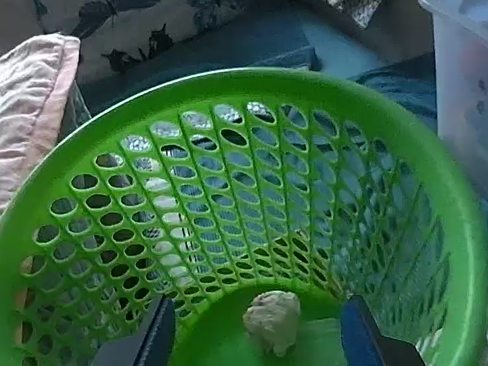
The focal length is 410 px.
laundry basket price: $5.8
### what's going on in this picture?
a gripper is reaching into a green basket with a crumpled, off-white lump at the bottom, with fabric and a clear container around it.

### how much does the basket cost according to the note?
$5.8

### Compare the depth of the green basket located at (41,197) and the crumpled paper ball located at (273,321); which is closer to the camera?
The green basket, it seems.

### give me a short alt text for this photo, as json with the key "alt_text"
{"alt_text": "a pale, lumpy object inside a green basket with holes in its sides"}

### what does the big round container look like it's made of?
it looks like it's made of plastic.

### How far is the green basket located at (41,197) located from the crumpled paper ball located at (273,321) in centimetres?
Best guess: 22.8 cm.

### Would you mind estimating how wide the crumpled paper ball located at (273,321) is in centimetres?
That'd be about 5.3 cm.

